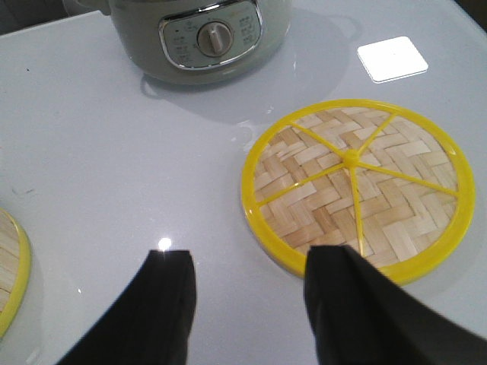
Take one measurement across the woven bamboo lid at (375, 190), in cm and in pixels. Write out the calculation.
True size ≈ 21.5 cm
Endpoints: (242, 180), (473, 198)
Apparent size = √((473 - 242)² + (198 - 180)²) = 232 px
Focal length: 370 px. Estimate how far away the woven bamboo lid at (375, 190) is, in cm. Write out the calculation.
Depth = focal length · true size / apparent size = 370 · 21.5 / 232 = 34.3 cm
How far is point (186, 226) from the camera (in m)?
0.394
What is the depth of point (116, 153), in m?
0.473
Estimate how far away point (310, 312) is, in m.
0.105
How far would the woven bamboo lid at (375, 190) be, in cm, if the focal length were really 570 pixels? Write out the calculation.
Depth = focal length · true size / apparent size = 570 · 21.5 / 232 = 52.8 cm
